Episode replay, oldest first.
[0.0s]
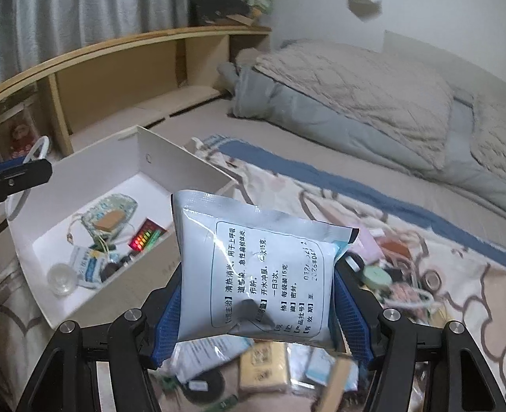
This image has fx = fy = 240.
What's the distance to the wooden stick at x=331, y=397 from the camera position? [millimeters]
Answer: 184 millimeters
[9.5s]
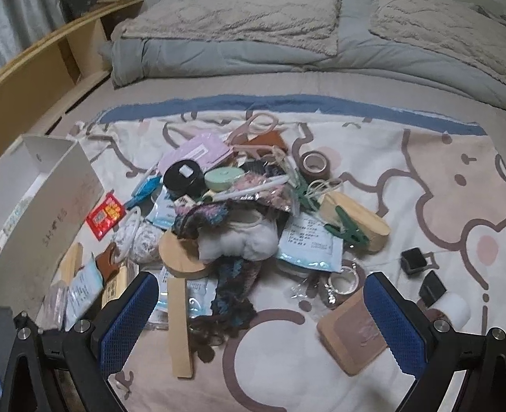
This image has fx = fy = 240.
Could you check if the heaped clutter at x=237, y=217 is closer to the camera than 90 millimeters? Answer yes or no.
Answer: no
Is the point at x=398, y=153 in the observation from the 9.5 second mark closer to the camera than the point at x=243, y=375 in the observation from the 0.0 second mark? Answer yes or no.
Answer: no
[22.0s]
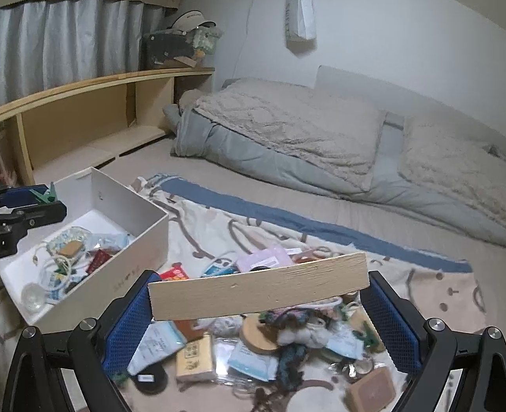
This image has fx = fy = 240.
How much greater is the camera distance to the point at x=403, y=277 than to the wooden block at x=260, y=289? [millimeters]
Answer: 332 millimeters
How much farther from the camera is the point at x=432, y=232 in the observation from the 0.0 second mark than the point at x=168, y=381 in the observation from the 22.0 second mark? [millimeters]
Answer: 124 millimeters
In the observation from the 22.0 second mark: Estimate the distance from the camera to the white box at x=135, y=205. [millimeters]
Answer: 439 millimeters
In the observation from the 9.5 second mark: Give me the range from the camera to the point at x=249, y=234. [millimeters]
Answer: 206 millimeters
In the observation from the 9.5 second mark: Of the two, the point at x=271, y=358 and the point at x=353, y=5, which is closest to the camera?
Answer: the point at x=271, y=358
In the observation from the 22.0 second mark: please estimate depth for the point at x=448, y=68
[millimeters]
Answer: 712 millimeters
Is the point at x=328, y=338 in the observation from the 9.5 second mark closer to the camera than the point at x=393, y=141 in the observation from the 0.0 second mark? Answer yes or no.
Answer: yes
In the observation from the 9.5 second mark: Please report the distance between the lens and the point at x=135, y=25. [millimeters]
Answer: 558 millimeters
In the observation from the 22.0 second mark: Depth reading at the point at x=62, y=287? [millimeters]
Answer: 312 millimeters
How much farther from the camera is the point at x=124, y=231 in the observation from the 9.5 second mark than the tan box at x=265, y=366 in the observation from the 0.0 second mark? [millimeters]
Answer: 45 millimeters
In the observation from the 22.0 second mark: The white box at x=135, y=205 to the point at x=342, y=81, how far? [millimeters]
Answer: 1005 millimeters
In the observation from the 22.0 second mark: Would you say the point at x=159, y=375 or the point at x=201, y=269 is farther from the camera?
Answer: the point at x=201, y=269
